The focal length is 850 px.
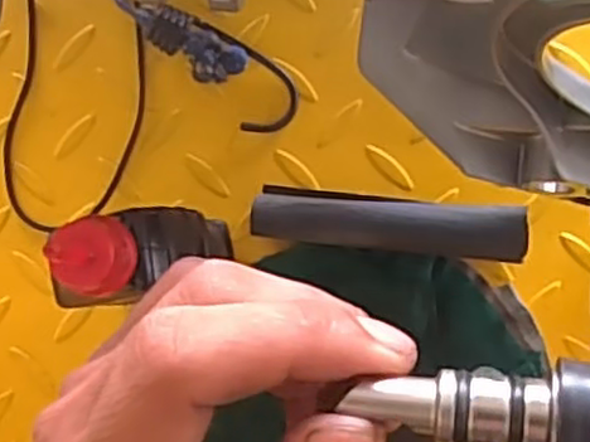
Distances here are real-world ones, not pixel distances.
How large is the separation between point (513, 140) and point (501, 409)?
0.188m

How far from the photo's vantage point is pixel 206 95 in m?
0.390

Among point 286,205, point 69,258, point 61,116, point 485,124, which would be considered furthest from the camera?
point 61,116

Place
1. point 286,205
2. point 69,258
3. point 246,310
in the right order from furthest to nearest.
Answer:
1. point 286,205
2. point 69,258
3. point 246,310

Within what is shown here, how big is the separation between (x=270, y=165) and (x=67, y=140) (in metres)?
0.098

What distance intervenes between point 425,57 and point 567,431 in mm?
198

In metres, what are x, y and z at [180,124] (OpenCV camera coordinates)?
(-0.053, -0.045, 0.394)

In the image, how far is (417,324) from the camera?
1.194ft

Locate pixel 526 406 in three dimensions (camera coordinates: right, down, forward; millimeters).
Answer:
(44, 35, 163)

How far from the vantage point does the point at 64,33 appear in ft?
1.327

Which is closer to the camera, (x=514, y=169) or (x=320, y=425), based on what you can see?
(x=320, y=425)

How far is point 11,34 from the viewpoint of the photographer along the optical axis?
1.328 ft

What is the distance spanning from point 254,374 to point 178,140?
9.62 inches

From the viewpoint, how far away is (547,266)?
37.5 cm

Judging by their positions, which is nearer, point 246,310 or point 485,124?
point 246,310

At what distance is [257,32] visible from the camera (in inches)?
15.50

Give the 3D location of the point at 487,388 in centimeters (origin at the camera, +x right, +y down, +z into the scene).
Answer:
(3.7, 3.2, 16.6)

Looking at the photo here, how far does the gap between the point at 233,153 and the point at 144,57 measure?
63 millimetres

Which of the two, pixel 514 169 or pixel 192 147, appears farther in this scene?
pixel 192 147

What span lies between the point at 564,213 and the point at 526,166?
0.052 metres

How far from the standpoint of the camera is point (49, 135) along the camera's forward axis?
0.403 metres

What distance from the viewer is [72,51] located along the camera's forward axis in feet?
1.326

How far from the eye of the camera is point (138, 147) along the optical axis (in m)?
0.396
